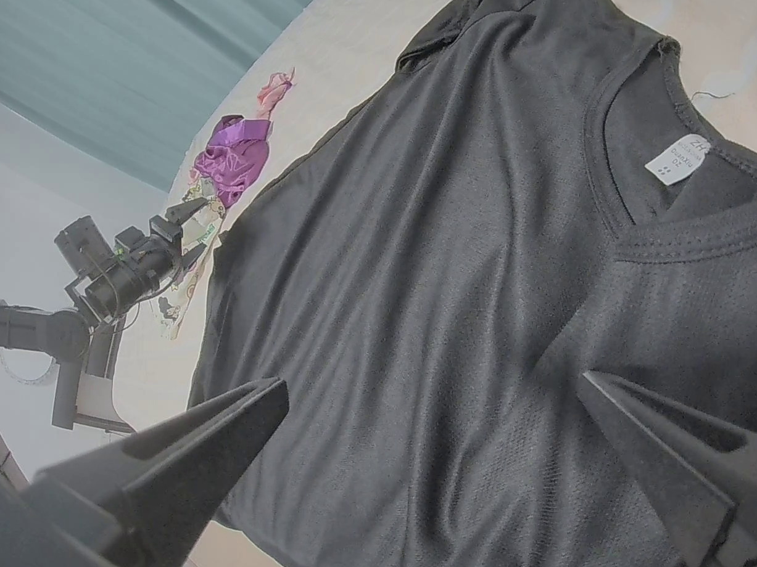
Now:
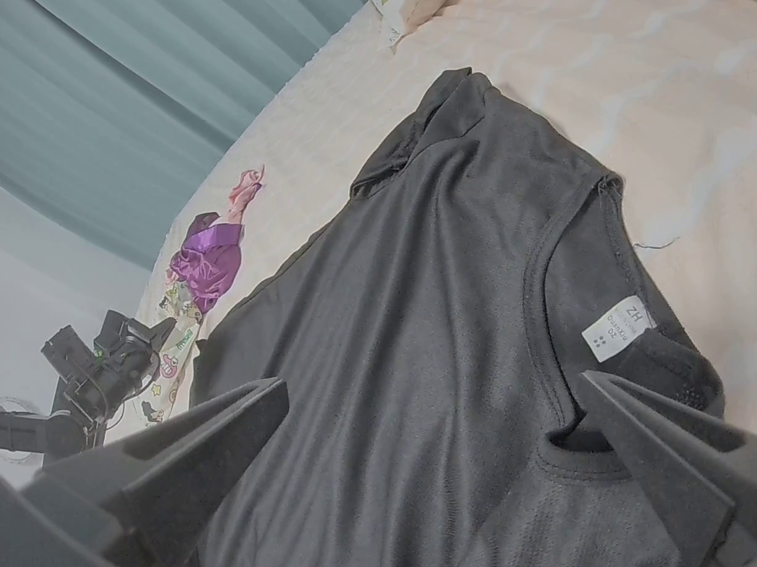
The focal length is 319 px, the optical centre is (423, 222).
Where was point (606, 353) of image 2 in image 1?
[672, 178]
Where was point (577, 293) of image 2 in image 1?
[638, 133]
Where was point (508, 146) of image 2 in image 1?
[566, 17]
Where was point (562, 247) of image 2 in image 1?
[622, 96]
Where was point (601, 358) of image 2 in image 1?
[667, 182]
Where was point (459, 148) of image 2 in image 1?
[516, 18]
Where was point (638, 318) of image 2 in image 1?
[702, 148]
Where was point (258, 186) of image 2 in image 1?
[289, 85]
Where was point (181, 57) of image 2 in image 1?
out of view
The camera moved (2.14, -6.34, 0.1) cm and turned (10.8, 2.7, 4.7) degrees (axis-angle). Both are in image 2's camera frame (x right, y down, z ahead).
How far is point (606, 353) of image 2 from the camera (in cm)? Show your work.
In image 1: (672, 178)
Lens distortion: too large to triangulate
Estimated depth ≈ 12.6 cm
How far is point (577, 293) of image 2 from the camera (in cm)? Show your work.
In image 1: (638, 133)
Lens distortion: too large to triangulate
Estimated depth ≈ 15.5 cm
